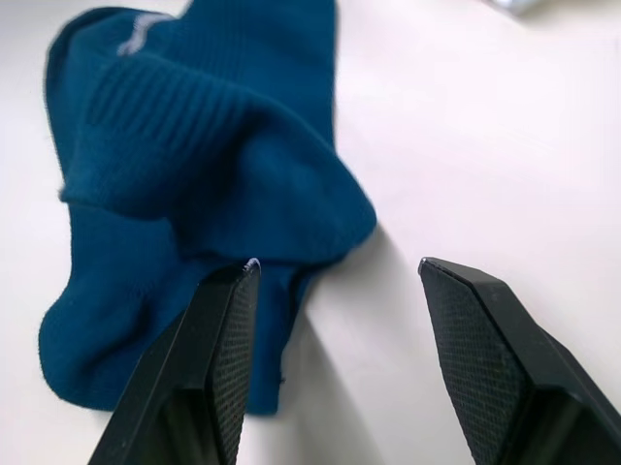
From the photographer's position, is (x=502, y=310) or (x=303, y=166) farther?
(x=303, y=166)

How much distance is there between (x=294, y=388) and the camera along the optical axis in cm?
11.0

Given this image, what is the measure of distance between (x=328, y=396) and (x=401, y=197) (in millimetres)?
66

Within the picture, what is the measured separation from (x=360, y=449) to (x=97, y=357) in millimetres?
76

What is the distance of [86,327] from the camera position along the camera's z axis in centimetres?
10.6

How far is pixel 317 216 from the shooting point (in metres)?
0.118

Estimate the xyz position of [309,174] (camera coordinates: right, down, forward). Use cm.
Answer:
(0.0, -1.8, 11.8)

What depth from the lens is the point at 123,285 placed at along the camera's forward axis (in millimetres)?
116

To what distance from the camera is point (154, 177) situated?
0.264ft

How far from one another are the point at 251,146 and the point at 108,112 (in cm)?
3.7

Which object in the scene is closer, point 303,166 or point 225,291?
point 225,291

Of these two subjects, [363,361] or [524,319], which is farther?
[363,361]

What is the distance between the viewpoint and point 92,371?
4.10 inches

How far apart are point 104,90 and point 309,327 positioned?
0.082m

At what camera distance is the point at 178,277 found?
12.2 centimetres

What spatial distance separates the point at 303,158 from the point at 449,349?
0.223ft

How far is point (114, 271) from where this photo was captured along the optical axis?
0.118 m

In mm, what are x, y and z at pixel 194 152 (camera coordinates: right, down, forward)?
(-26, -18, 85)

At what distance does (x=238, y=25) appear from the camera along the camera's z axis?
176 mm

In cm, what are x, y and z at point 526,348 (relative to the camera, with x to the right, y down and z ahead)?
(3.6, 1.9, 6.2)

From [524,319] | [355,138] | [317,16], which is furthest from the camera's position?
[317,16]

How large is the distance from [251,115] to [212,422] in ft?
0.230

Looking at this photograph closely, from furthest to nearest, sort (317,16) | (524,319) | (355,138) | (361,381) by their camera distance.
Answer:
(317,16) → (355,138) → (361,381) → (524,319)
